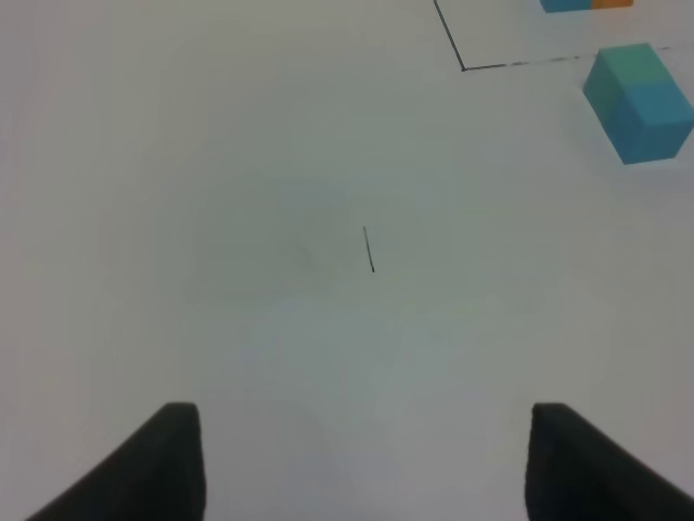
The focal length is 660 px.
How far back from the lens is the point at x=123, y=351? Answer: Approximately 0.365 m.
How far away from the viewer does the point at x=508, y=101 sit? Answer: Approximately 0.475 m.
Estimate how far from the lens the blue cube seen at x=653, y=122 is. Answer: Estimated at 0.417 m.
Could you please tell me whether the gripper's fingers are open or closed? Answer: The gripper's fingers are open, with a wide gap between them.
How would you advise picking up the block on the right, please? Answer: Line the fingers up with two opposite side faces of the block, then close them gently and lift straight up.
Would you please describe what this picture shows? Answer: Two dark gripper fingers reach in from the bottom over a pale, smooth surface with thin black lines, with a teal-green and blue block at the upper right and a partly visible blue and orange item at the top edge.
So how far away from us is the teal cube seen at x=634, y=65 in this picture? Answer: Somewhere near 0.444 m.
